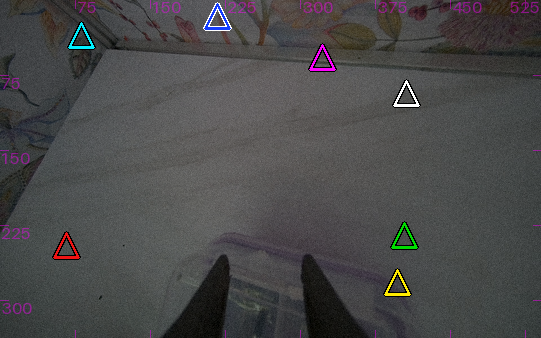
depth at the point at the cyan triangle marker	461 millimetres
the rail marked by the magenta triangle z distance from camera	292 millimetres
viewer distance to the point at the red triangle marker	316 millimetres
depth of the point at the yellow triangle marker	181 millimetres
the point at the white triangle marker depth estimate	229 millimetres
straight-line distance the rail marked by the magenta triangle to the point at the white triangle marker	127 millimetres
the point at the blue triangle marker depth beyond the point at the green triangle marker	136 millimetres
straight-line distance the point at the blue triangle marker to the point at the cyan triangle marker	392 millimetres
